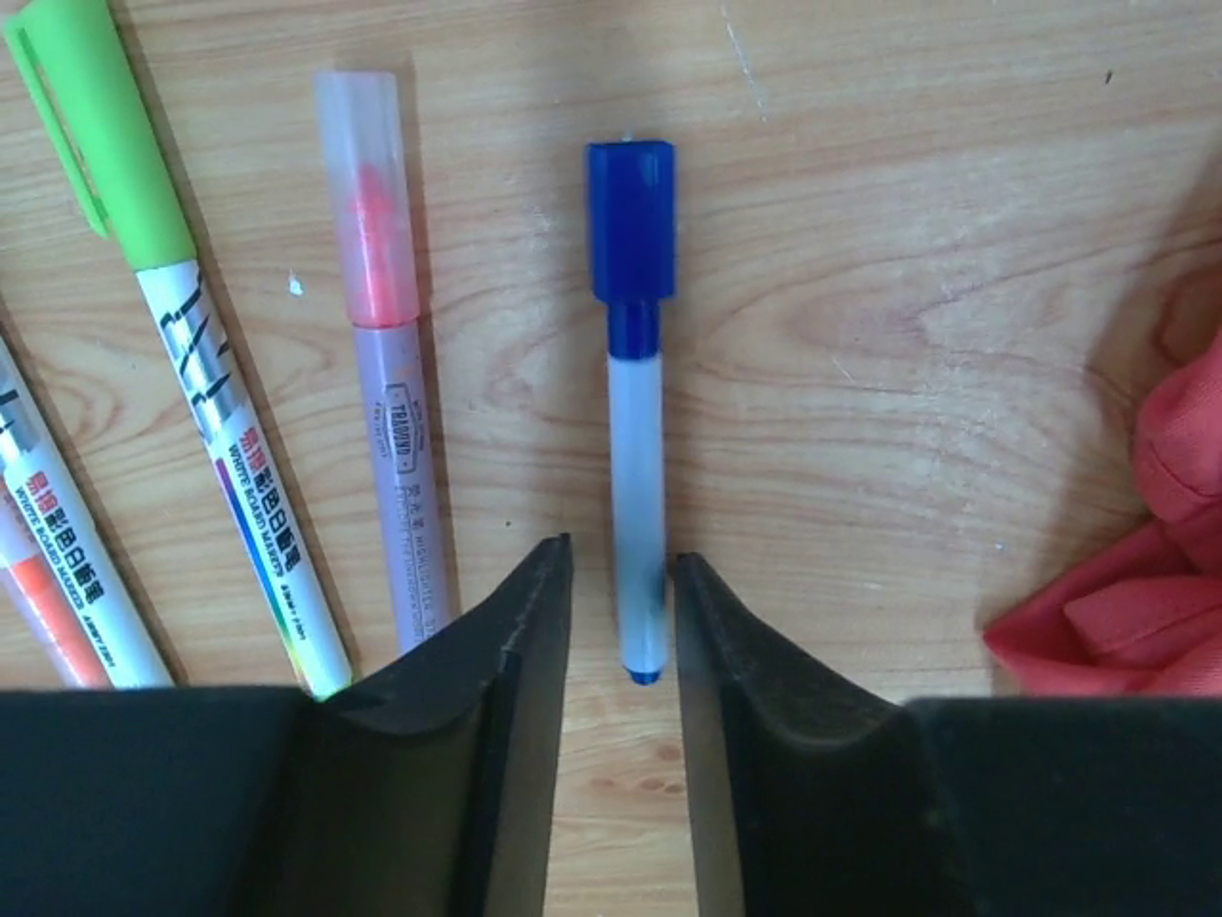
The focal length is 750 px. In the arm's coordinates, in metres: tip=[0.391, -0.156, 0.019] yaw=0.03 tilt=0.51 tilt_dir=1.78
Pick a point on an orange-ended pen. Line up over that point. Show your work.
Orange-ended pen: at (48, 593)
Spot straight below the gripper: (619, 558)
Error right in the picture: about -0.126 m
Error up in the picture: about -0.015 m
Picture right, in the arm's axes = (cos(yaw), sin(yaw)) = (cos(0.03), sin(0.03)) = (1.000, 0.030)
Picture up, in the arm's axes = (-sin(yaw), cos(yaw)) = (-0.030, 1.000)
Move = error right * picture right + error up * picture up = -0.126 * (1.000, 0.030) + (-0.015) * (-0.030, 1.000) = (-0.126, -0.019) m
New position = tip + move = (0.391, -0.156) + (-0.126, -0.019) = (0.265, -0.175) m
Length of the move = sqrt((-0.126)^2 + (-0.019)^2) = 0.127 m
Lined up before moving (within 0.02 m)? 0.127 >= 0.02, so no
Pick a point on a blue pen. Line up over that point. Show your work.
Blue pen: at (636, 440)
Spot straight below the gripper: (619, 558)
Error right in the picture: about 0.004 m
Error up in the picture: about 0.028 m
Picture right, in the arm's axes = (cos(yaw), sin(yaw)) = (cos(0.03), sin(0.03)) = (1.000, 0.030)
Picture up, in the arm's axes = (-sin(yaw), cos(yaw)) = (-0.030, 1.000)
Move = error right * picture right + error up * picture up = 0.004 * (1.000, 0.030) + 0.028 * (-0.030, 1.000) = (0.003, 0.028) m
New position = tip + move = (0.391, -0.156) + (0.003, 0.028) = (0.394, -0.128) m
Length of the move = sqrt(0.003^2 + 0.028^2) = 0.028 m
Lined up before moving (within 0.02 m)? 0.028 >= 0.02, so no
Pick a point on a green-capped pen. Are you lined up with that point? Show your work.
Green-capped pen: at (172, 344)
Spot straight below the gripper: (619, 558)
Error right in the picture: about -0.080 m
Error up in the picture: about 0.042 m
Picture right, in the arm's axes = (cos(yaw), sin(yaw)) = (cos(0.03), sin(0.03)) = (1.000, 0.030)
Picture up, in the arm's axes = (-sin(yaw), cos(yaw)) = (-0.030, 1.000)
Move = error right * picture right + error up * picture up = -0.080 * (1.000, 0.030) + 0.042 * (-0.030, 1.000) = (-0.081, 0.040) m
New position = tip + move = (0.391, -0.156) + (-0.081, 0.040) = (0.310, -0.116) m
Length of the move = sqrt((-0.081)^2 + 0.040^2) = 0.090 m
Lined up (within 0.02 m)? 0.090 >= 0.02, so no
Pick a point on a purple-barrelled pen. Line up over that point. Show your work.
Purple-barrelled pen: at (392, 421)
Spot straight below the gripper: (619, 558)
Error right in the picture: about -0.040 m
Error up in the picture: about 0.030 m
Picture right, in the arm's axes = (cos(yaw), sin(yaw)) = (cos(0.03), sin(0.03)) = (1.000, 0.030)
Picture up, in the arm's axes = (-sin(yaw), cos(yaw)) = (-0.030, 1.000)
Move = error right * picture right + error up * picture up = -0.040 * (1.000, 0.030) + 0.030 * (-0.030, 1.000) = (-0.041, 0.029) m
New position = tip + move = (0.391, -0.156) + (-0.041, 0.029) = (0.350, -0.127) m
Length of the move = sqrt((-0.041)^2 + 0.029^2) = 0.050 m
Lined up before moving (within 0.02 m)? 0.050 >= 0.02, so no
